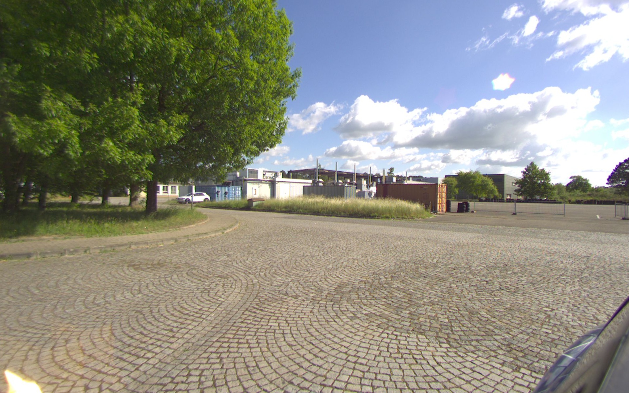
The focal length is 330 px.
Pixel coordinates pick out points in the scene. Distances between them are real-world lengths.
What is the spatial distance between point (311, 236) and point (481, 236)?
20.6ft

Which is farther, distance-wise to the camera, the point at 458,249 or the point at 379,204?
the point at 379,204

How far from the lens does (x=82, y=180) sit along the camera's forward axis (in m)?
19.6

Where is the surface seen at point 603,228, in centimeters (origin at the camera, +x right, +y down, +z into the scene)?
(1489, 173, 1650)

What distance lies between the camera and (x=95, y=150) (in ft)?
27.6

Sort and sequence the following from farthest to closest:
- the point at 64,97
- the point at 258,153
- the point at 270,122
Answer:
1. the point at 258,153
2. the point at 270,122
3. the point at 64,97

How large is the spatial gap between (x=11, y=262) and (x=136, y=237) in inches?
132

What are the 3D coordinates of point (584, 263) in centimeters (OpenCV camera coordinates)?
(613, 153, 726)

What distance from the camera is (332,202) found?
2739 cm

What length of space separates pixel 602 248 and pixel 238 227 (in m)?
12.8

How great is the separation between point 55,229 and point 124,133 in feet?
11.4

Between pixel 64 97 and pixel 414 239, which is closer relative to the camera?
pixel 64 97

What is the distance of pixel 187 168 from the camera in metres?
14.4

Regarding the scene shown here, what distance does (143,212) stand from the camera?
15.4 meters

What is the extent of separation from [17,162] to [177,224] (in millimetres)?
8820

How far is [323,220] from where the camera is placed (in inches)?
722

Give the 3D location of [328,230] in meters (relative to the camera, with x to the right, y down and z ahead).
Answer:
(0.77, 1.52, 13.50)

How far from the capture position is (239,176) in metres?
54.8

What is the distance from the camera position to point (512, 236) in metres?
12.0

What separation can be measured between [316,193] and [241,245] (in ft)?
92.6

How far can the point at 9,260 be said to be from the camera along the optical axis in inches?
269

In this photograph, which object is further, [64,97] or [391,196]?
[391,196]

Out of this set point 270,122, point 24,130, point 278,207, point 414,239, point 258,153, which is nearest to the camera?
point 24,130
